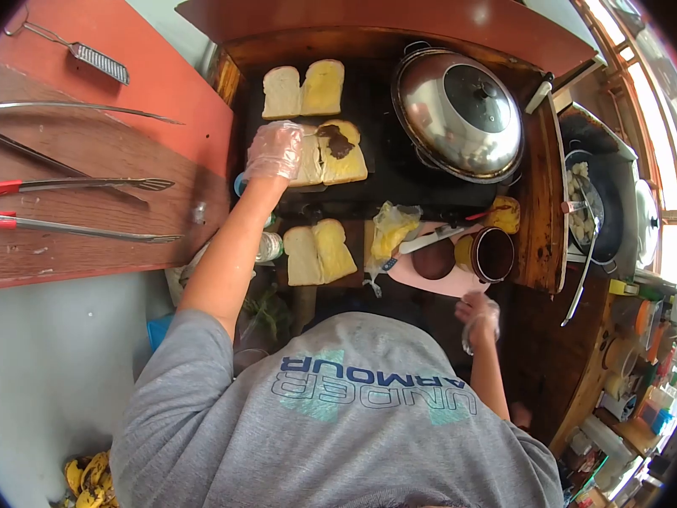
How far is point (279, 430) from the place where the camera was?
0.610 ft

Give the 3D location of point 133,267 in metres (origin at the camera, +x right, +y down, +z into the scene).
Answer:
(-0.313, 0.018, 0.308)

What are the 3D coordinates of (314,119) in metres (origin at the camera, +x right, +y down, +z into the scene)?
(-0.056, -0.334, 0.585)

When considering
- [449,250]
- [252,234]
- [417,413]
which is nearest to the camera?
[417,413]

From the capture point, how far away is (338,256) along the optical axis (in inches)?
26.34

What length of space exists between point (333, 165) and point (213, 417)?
0.489m

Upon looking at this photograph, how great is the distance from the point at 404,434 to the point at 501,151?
55.4cm

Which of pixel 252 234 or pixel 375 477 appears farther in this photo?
pixel 252 234

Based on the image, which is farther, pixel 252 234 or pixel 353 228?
pixel 353 228

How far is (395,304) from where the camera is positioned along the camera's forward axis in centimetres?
138.0

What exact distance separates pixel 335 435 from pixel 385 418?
5.5cm

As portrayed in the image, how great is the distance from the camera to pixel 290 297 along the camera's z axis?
45.62 inches

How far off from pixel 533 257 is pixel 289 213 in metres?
0.666

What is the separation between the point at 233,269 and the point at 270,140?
208 mm

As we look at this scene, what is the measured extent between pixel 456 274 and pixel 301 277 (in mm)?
428

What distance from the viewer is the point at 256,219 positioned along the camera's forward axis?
0.376 meters

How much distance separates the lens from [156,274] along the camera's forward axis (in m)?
0.477

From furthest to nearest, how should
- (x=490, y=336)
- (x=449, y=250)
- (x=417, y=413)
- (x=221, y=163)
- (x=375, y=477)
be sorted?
1. (x=449, y=250)
2. (x=221, y=163)
3. (x=490, y=336)
4. (x=417, y=413)
5. (x=375, y=477)

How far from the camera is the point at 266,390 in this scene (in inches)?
8.95

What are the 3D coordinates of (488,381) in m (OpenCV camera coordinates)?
(0.298, 0.247, 0.406)

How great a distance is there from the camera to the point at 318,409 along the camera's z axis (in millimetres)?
215

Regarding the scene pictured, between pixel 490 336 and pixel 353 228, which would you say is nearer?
pixel 490 336

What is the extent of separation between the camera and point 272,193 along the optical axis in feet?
1.254
